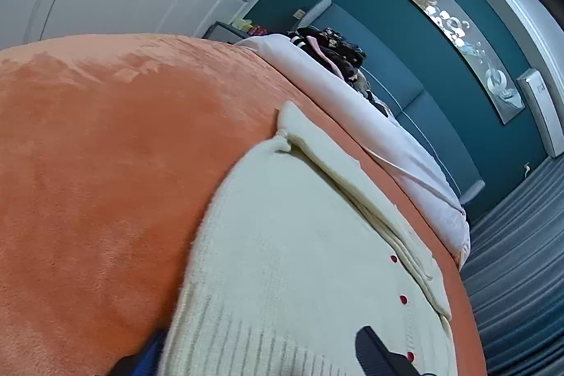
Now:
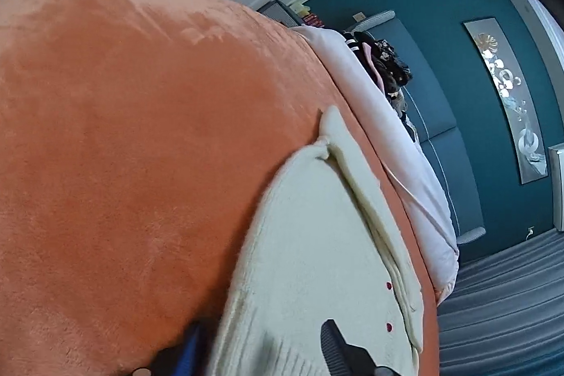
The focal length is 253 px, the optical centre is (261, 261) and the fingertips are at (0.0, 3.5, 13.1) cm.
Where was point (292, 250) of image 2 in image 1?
[255, 236]
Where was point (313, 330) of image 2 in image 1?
[299, 315]
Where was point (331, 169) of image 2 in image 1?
[298, 159]
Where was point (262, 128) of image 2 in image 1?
[210, 137]
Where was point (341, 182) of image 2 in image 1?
[312, 169]
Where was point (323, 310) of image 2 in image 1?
[312, 293]
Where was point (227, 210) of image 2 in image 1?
[178, 214]
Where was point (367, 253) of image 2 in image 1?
[359, 231]
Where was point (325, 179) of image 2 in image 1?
[292, 169]
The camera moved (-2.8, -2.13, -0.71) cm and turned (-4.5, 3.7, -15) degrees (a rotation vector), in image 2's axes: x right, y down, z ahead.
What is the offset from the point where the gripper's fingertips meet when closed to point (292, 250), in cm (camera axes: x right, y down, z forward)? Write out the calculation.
Match in image 1: (255, 236)
Lens distortion: small
With the camera's turn undone = (255, 236) rotated by (4.5, -3.7, 15) degrees = (248, 213)
Shift in x = 248 - 292 = -44 px
Pixels from centre = 248 - 261 = -13 px
Depth = (focal length · move right - pixels from centre · move ahead) / shift = (253 · (-2.8) - (-13) · (-0.71)) / (-44) = (-708.4 - 9.23) / (-44) = -717.63 / (-44) = 16.3 cm
Right of the camera = (x - centre x) · depth / focal length = (292 - 261) · 16.3 / 253 = 2.0 cm
Down from the camera = (y - centre y) · depth / focal length = (250 - 261) · 16.3 / 253 = -0.7 cm
From the fingertips = (right, down, depth) - fingertips = (2.0, -0.7, 16.3) - (0.0, 3.5, 13.1) = (2.0, -4.2, 3.2) cm
Would the fingertips close on that exact spot? no
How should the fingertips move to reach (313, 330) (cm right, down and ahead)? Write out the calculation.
Match in image 1: (299, 315)
Lens distortion: small
With the camera's turn undone = (299, 315) rotated by (4.5, -3.7, 15) degrees = (270, 300)
Shift in x = 270 - 313 = -43 px
Pixels from centre = 270 - 261 = 9 px
Depth = (focal length · move right - pixels from centre · move ahead) / shift = (253 · (-2.8) - 9 · (-0.71)) / (-43) = (-708.4 - (-6.39)) / (-43) = -702.01 / (-43) = 16.3 cm
Right of the camera ≈ 3.4 cm
Down from the camera ≈ 4.7 cm
From the fingertips = (right, down, depth) - fingertips = (3.4, 4.7, 16.3) - (0.0, 3.5, 13.1) = (3.4, 1.2, 3.2) cm
Would the fingertips close on that exact spot? no
